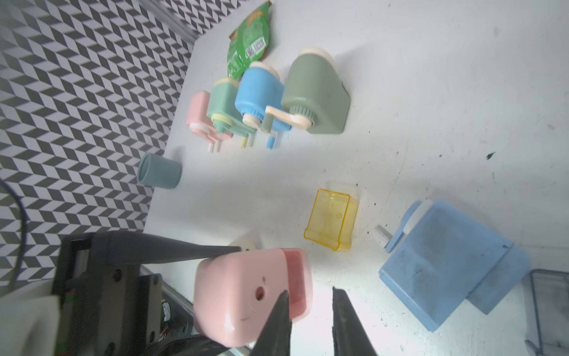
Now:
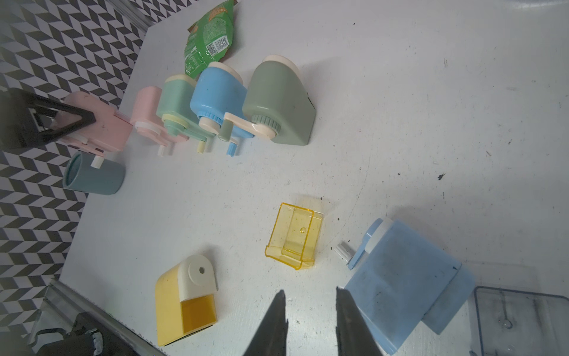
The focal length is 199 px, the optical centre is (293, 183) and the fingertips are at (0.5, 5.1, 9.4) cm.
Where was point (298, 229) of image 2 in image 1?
[334, 214]
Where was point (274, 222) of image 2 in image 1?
[312, 208]
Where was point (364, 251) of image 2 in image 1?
[403, 232]
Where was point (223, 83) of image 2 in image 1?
[262, 80]
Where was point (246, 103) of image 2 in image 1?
[284, 96]
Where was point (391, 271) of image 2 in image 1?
[432, 250]
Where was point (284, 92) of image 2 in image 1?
[320, 82]
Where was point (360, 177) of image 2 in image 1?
[398, 161]
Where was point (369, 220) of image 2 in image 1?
[408, 203]
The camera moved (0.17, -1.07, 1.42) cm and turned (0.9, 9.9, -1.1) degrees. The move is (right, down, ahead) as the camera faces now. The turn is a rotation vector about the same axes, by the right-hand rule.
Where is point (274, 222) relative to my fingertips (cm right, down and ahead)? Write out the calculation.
In image 1: (312, 208)
Lens distortion: small, but non-square pixels can throw off triangulation
Depth by eye ≈ 23.4 cm
Right of the camera ≈ -2.2 cm
Down from the camera ≈ 4.3 cm
Offset = (right, down, depth) − fingertips = (-2.2, 4.3, 23.4) − (0.5, 5.1, 9.4) = (-2.7, -0.8, 14.0) cm
If I closed now, would that point be between the fingertips? no
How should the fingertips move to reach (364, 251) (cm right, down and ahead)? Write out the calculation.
In image 1: (403, 232)
Lens distortion: small, but non-square pixels can throw off triangulation
Depth by eye ≈ 19.1 cm
Right of the camera ≈ 6.8 cm
Down from the camera ≈ 6.0 cm
Offset = (right, down, depth) − fingertips = (6.8, 6.0, 19.1) − (0.5, 5.1, 9.4) = (6.3, 0.9, 9.7) cm
If I closed now, would that point be between the fingertips? no
